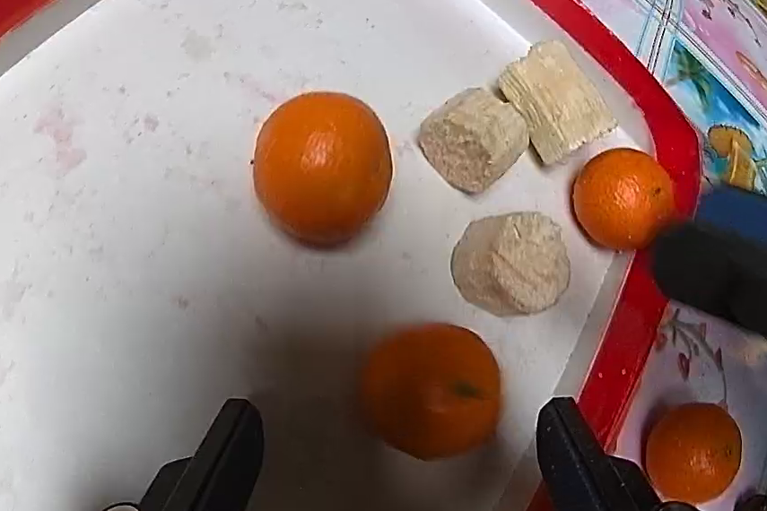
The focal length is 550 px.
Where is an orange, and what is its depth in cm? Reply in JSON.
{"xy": [324, 152], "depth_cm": 11.9}
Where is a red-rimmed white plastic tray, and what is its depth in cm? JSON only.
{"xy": [14, 273], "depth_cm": 11.3}
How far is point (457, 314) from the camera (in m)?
0.159
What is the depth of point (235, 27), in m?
0.158
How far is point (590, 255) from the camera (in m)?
0.190
